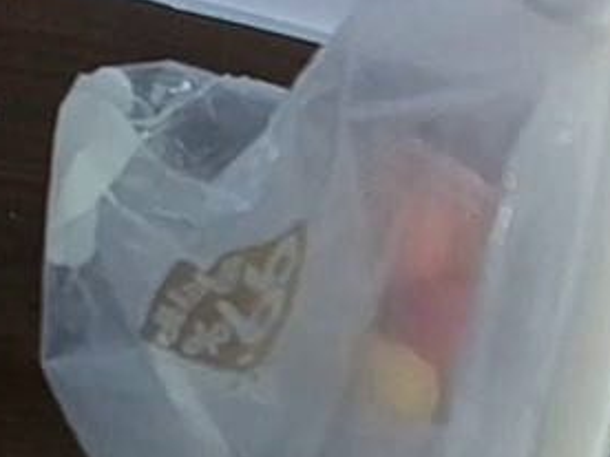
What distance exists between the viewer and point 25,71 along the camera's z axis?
46.8 centimetres

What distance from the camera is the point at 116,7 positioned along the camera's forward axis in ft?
1.78

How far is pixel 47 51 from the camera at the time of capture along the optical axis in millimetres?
486

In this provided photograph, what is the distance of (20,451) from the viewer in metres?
0.34

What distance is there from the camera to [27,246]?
40.2 cm

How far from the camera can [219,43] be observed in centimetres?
57.8
